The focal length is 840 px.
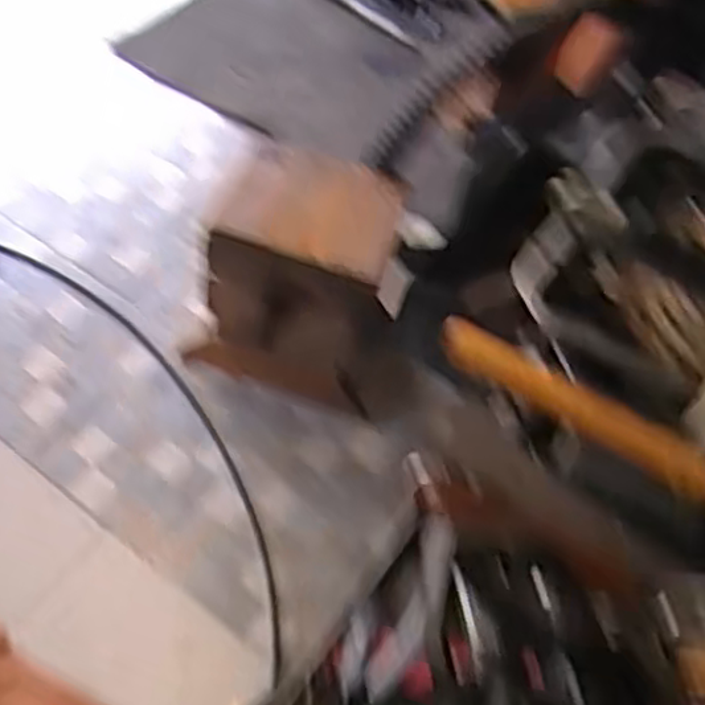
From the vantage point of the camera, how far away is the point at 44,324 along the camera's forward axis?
1.651m

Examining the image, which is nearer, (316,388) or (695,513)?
(695,513)

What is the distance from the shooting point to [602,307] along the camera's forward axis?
675 mm

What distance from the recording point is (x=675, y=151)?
0.739m

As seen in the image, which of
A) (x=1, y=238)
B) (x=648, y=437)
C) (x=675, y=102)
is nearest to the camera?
(x=648, y=437)

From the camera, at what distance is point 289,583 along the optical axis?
57.23 inches

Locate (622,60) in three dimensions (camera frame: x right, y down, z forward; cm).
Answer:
(46.1, -51.0, 150.7)

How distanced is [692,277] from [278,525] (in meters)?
1.047

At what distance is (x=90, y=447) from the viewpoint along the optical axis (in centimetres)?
152.3

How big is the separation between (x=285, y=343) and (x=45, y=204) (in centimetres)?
70.2

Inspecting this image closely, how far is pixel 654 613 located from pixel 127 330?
132.3 centimetres

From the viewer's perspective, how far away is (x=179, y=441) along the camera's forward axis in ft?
5.075

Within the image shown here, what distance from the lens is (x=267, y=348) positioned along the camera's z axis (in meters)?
1.639

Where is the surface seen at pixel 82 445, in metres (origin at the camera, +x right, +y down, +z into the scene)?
(-0.501, 0.173, 1.521)

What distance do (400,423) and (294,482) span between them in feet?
0.744

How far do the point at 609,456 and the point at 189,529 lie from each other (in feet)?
3.273

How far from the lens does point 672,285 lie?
2.019 ft

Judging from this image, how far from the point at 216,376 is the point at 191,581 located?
0.399 metres

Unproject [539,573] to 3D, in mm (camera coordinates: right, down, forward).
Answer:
(115, 139, 571)

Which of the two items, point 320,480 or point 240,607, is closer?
point 240,607

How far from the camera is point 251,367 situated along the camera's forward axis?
5.364ft

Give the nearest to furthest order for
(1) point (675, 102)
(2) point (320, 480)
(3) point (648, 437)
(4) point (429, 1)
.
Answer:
(3) point (648, 437) → (1) point (675, 102) → (2) point (320, 480) → (4) point (429, 1)
